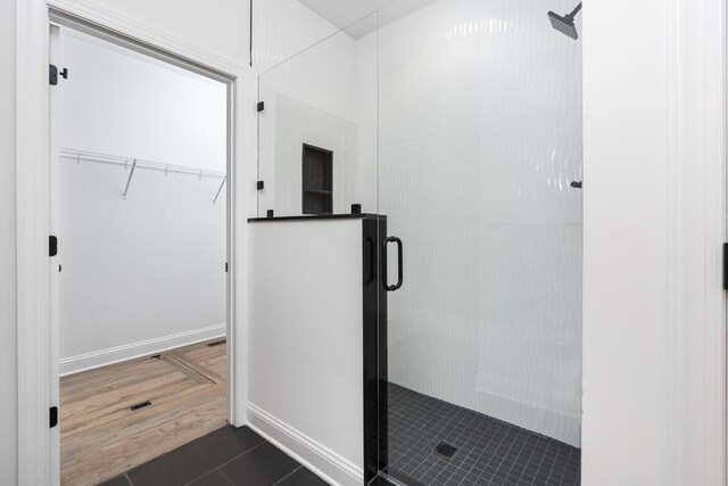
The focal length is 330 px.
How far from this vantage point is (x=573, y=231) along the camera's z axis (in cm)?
115

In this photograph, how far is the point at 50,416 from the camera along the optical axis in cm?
139

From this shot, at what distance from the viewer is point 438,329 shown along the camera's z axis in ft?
4.90

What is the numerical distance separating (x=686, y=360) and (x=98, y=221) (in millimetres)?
3609

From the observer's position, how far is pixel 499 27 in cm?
126

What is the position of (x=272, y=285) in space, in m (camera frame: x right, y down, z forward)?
(-0.53, 0.24, 1.90)

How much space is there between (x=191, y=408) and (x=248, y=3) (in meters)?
2.58

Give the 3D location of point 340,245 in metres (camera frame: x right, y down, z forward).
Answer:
(-0.11, 0.01, 1.54)

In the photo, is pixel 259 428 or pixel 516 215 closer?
pixel 516 215

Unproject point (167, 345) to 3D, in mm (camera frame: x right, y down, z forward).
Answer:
(-1878, 980, 3162)

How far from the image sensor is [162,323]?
3.14 m

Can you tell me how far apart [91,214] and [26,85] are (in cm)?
180

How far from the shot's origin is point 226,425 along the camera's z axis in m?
1.99

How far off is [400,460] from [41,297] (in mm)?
1643

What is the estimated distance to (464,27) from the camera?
4.45ft

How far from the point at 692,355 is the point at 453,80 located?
3.96ft

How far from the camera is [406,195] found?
148 cm

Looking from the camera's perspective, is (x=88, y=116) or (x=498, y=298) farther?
(x=88, y=116)

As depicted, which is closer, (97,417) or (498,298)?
(498,298)

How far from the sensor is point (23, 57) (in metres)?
1.27

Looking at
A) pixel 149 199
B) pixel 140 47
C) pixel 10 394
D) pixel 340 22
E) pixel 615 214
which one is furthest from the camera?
pixel 149 199

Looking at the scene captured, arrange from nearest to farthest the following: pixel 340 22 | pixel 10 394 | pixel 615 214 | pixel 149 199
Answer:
pixel 615 214 < pixel 10 394 < pixel 340 22 < pixel 149 199

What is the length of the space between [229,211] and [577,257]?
1.82 m
